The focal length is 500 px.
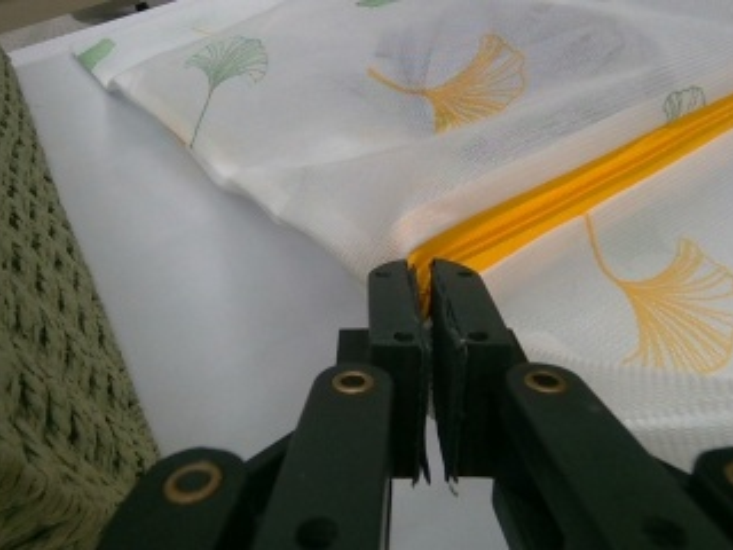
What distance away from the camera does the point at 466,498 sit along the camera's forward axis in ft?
0.470

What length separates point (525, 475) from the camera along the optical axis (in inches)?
2.65

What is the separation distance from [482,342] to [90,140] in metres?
0.283

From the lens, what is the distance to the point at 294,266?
8.12 inches

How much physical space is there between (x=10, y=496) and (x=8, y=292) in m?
0.058

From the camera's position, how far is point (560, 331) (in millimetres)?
173

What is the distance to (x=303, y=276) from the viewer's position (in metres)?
0.203

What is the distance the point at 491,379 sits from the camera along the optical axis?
0.077 meters

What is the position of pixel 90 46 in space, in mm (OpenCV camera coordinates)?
(-199, -165, 358)

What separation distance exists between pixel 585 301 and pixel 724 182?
0.316 feet

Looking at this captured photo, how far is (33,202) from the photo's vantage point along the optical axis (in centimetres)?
19.3

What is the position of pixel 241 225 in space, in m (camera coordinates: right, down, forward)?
(-0.056, -0.022, 0.225)

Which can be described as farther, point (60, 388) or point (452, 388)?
point (60, 388)

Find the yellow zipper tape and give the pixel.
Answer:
(617,173)

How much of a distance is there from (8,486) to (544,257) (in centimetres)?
17.3

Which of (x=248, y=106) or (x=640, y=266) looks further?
(x=248, y=106)

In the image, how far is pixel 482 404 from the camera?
7.8 cm

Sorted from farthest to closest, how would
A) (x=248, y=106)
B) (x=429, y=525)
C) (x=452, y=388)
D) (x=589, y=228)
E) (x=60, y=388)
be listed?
(x=248, y=106) > (x=589, y=228) > (x=429, y=525) > (x=60, y=388) > (x=452, y=388)
